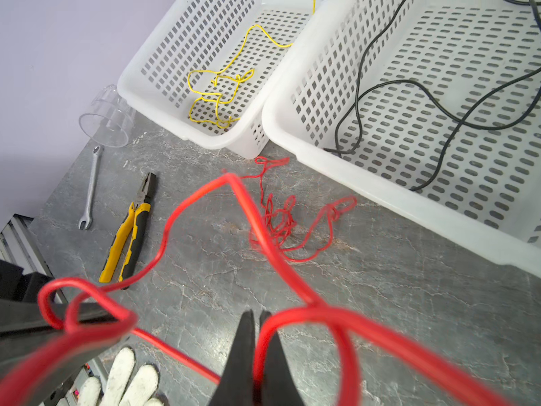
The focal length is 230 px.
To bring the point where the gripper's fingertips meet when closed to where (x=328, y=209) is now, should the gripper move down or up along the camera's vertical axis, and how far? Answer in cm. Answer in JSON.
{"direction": "up", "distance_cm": 4.1}

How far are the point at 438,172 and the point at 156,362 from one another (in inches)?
15.15

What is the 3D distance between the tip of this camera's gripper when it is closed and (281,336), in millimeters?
179

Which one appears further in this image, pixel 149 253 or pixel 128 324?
pixel 149 253

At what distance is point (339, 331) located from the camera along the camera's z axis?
77 millimetres

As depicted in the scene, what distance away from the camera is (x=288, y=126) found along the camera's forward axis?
0.781ft

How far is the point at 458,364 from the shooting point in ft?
0.675

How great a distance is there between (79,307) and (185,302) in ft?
0.706

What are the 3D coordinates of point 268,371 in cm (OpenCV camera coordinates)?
(-0.1, 4.4, 6.5)

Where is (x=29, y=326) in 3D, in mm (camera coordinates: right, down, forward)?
(-102, 49, 91)

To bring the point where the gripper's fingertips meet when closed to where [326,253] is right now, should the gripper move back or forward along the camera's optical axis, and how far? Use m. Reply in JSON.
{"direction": "forward", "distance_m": 0.168}

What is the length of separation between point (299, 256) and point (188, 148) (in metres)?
0.256

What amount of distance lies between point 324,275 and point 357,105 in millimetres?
198

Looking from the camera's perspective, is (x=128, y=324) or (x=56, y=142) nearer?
(x=128, y=324)

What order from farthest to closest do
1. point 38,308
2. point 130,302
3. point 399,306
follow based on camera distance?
point 130,302 > point 399,306 > point 38,308

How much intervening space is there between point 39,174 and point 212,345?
550mm

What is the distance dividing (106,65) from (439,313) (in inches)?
29.08

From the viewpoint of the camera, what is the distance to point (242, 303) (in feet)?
0.901

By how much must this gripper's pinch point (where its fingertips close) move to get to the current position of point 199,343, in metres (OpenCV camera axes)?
(-0.079, 0.111, 0.179)

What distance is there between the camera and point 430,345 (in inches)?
8.45

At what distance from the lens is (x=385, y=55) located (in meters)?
0.309

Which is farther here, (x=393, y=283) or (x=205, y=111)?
(x=205, y=111)

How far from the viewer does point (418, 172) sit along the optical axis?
0.838 ft

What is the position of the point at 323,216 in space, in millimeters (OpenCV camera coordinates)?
(62, 14, 278)

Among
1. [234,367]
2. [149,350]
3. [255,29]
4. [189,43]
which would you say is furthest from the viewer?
[255,29]

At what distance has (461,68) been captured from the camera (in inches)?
10.79

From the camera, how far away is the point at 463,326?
212 millimetres
